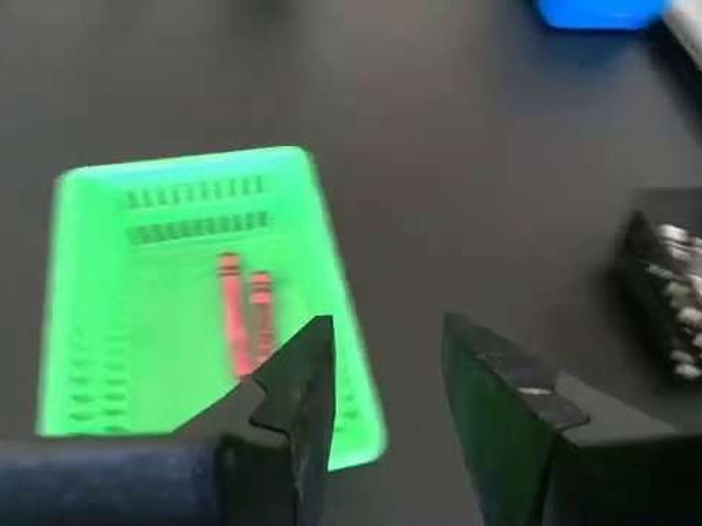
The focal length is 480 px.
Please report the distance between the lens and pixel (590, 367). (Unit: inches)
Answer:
around 10.1 inches
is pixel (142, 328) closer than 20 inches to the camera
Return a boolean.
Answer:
true
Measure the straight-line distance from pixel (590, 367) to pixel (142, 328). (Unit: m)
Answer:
around 0.234 meters
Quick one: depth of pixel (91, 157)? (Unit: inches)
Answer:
around 11.6 inches
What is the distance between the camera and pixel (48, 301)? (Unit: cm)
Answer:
around 24.2 centimeters
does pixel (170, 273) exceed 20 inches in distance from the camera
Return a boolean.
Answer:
false
